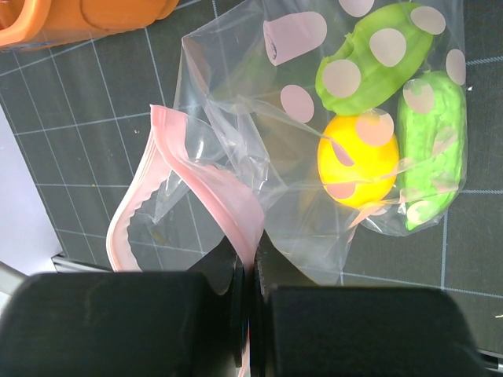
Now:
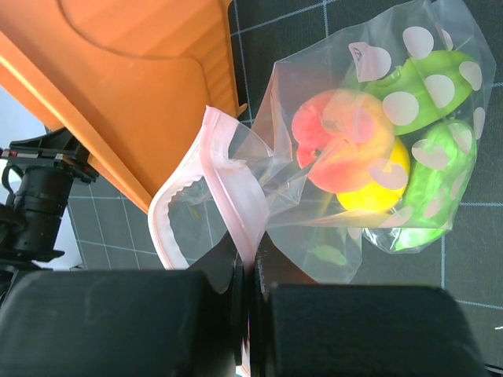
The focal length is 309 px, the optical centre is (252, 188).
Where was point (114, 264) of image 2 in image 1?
[96, 253]
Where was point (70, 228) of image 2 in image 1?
[45, 216]
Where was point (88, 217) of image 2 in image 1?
[64, 205]
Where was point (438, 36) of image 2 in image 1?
out of view
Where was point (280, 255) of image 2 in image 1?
on the gripper
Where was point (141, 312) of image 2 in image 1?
on the gripper
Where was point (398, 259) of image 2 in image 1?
[396, 249]
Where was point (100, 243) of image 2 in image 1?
[79, 232]
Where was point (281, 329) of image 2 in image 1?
on the gripper
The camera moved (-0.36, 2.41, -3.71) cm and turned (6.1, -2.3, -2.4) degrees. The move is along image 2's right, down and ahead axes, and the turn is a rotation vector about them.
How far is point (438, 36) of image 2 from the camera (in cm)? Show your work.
Same point in image 1: out of view, so can't triangulate
Depth by eye: about 26.8 cm
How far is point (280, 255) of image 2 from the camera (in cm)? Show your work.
Same point in image 1: it moves with the camera, so can't triangulate
Depth by eye: about 9.6 cm
